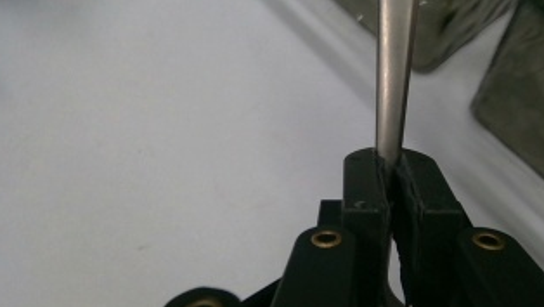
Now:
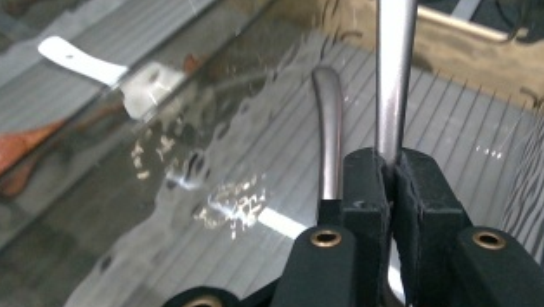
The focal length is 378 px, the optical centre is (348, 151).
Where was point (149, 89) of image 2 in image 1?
out of view
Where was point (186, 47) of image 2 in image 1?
out of view
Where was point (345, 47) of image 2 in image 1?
out of view
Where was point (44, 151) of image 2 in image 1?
out of view
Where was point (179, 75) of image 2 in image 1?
out of view
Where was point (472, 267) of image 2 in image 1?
on the gripper
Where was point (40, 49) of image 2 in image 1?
out of view
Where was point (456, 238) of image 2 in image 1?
on the gripper
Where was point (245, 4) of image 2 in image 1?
out of view
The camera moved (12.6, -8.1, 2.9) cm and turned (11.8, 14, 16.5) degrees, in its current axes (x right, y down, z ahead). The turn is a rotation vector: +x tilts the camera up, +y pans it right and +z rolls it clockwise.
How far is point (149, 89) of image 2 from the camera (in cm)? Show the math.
In image 1: out of view, so can't triangulate
Depth ≈ 17.2 cm
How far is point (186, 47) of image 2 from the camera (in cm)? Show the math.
In image 1: out of view, so can't triangulate
Depth ≈ 18.2 cm
